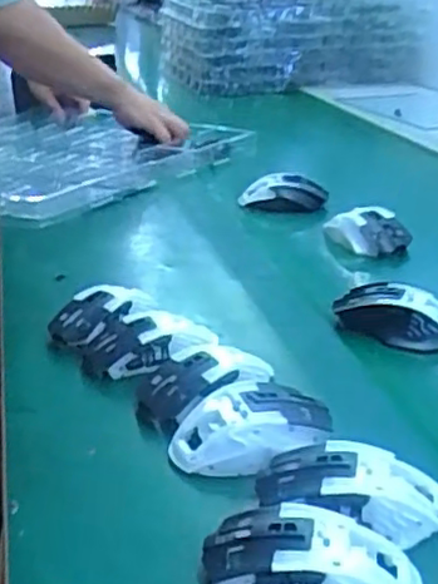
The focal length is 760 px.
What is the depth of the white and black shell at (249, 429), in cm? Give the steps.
Endpoints: (175, 467), (312, 397)
Actual span ≈ 11.0 cm
Span in pixels = sqrt((312 - 175)^2 + (467 - 397)^2) = 154 px
Distance from the camera = focal length * actual span / span in pixels = 760 * 11.0 / 154 = 54.3 cm
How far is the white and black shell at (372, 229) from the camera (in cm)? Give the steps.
Endpoints: (324, 233), (410, 233)
Actual span ≈ 9.8 cm
Span in pixels = 410 - 324 = 86 px
Distance from the camera = focal length * actual span / span in pixels = 760 * 9.8 / 86 = 86.6 cm
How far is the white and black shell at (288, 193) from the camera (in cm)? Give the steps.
Endpoints: (241, 193), (328, 196)
Actual span ≈ 11.4 cm
Span in pixels = sqrt((328 - 241)^2 + (196 - 193)^2) = 87 px
Distance from the camera = focal length * actual span / span in pixels = 760 * 11.4 / 87 = 99.6 cm
